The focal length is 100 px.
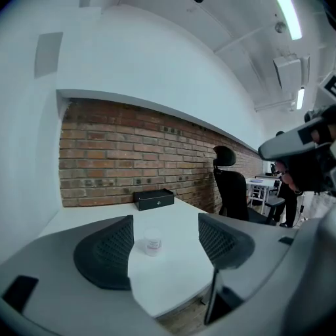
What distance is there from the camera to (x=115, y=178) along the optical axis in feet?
1.923

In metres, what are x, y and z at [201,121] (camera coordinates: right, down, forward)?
(0.304, -0.421, 0.817)

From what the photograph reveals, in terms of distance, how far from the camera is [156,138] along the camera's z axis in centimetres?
73.6

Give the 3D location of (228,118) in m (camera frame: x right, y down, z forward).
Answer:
(0.763, -0.629, 1.074)

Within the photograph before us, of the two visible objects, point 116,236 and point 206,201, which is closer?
point 116,236

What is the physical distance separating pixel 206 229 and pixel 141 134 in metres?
0.702

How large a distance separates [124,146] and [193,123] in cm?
70.6

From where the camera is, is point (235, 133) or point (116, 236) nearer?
point (116, 236)

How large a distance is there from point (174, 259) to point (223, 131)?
1260 millimetres

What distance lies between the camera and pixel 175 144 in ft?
2.723

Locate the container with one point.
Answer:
(152, 245)

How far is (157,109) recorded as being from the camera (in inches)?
25.42

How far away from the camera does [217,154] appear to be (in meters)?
0.864

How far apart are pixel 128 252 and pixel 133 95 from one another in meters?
0.667

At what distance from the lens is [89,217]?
39.1 centimetres

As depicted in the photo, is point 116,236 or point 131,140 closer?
point 116,236

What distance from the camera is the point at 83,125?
47.0cm

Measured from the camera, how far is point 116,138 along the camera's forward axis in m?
0.585
